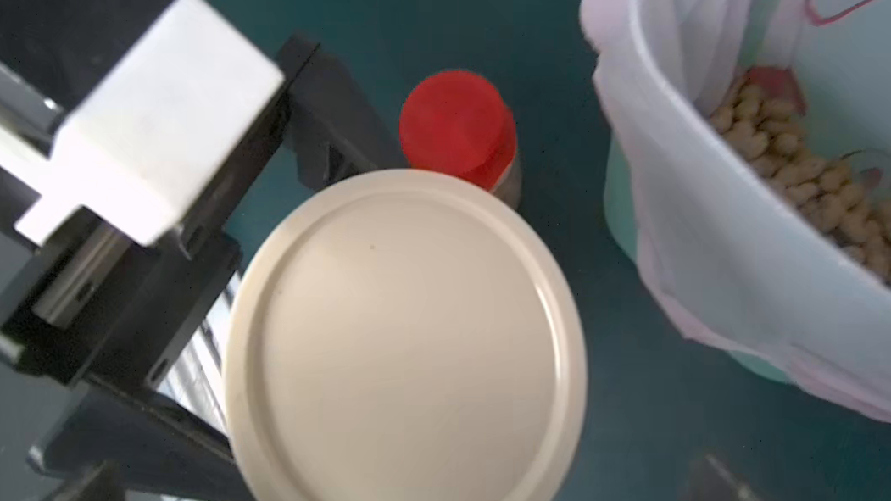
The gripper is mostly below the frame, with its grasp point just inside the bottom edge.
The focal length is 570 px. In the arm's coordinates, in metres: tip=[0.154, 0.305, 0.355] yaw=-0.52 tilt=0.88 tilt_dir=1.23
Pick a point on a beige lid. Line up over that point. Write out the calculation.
Beige lid: pixel (403, 371)
Where the gripper would land: (421, 483)
Offset right in the picture ≈ -0.003 m
Offset up in the picture ≈ 0.019 m
Picture right, in the arm's axes = (cos(yaw), sin(yaw)) = (cos(-0.52), sin(-0.52)) = (0.868, -0.497)
Picture up, in the arm's axes = (-sin(yaw), cos(yaw)) = (0.497, 0.868)
Move = offset right × picture right + offset up × picture up = -0.003 × (0.868, -0.497) + 0.019 × (0.497, 0.868) = (0.007, 0.018) m
Target = tip + move = (0.154, 0.305) + (0.007, 0.018) = (0.161, 0.323) m
Distance to move = √(0.007² + 0.018²) = 0.019 m
Lined up before the move (within 0.02 m)? 0.019 < 0.02, so yes
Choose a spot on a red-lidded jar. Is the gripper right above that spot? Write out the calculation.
Red-lidded jar: pixel (457, 130)
Where the gripper would land: (421, 483)
Offset right in the picture ≈ -0.009 m (measured in the arm's xy plane; from this camera angle, the point appears right of the landing spot)
Offset up in the picture ≈ 0.163 m
Picture right, in the arm's axes = (cos(yaw), sin(yaw)) = (cos(-0.52), sin(-0.52)) = (0.868, -0.497)
Picture up, in the arm's axes = (-sin(yaw), cos(yaw)) = (0.497, 0.868)
Move = offset right × picture right + offset up × picture up = -0.009 × (0.868, -0.497) + 0.163 × (0.497, 0.868) = (0.073, 0.146) m
Target = tip + move = (0.154, 0.305) + (0.073, 0.146) = (0.227, 0.451) m
Distance to move = √(0.073² + 0.146²) = 0.163 m
Lined up (within 0.02 m)? 0.163 ≥ 0.02, so no
